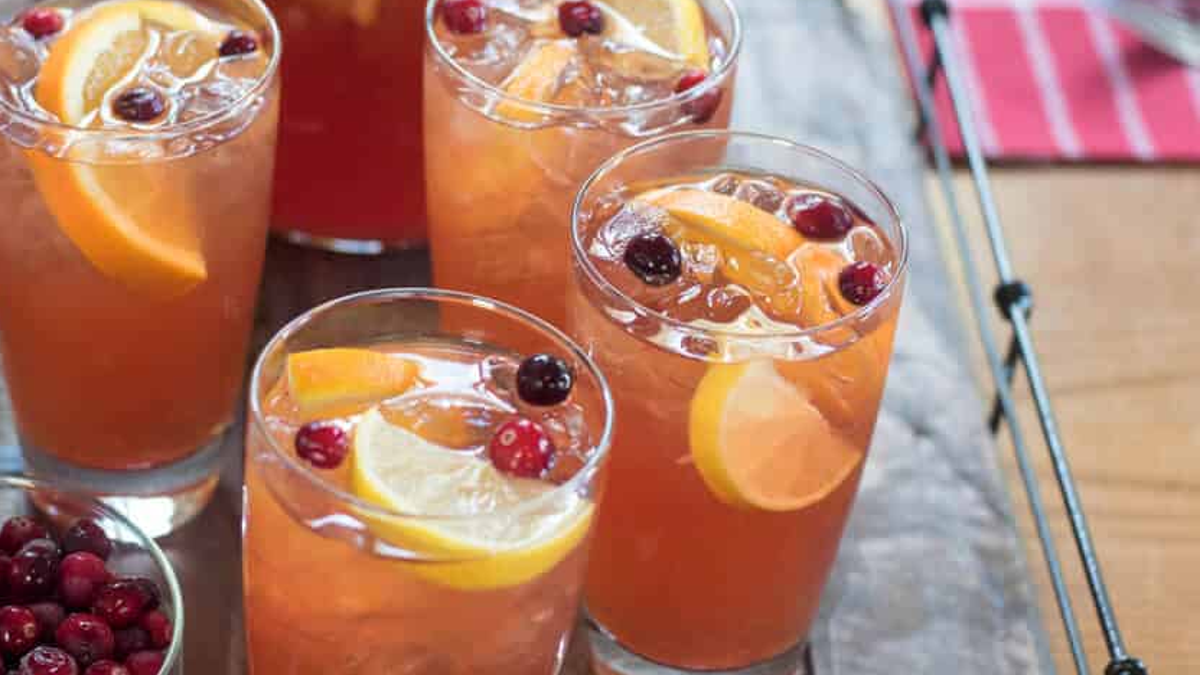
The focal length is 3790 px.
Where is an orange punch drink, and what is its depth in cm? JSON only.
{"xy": [411, 584], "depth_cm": 83.1}
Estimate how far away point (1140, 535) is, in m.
1.022
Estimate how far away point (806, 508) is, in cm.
90.2
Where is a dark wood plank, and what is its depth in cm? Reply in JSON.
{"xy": [932, 603], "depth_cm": 97.4}
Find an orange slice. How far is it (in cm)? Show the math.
Pixel: (121, 188)
Edges: (94, 9), (143, 293)
Span in pixels = sqrt((143 - 94)^2 + (293 - 9)^2) = 288 px
True span ≈ 7.2 cm
Depth = focal length * true span / span in pixels = 3790 * 7.2 / 288 = 94.8 cm
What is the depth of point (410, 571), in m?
0.829
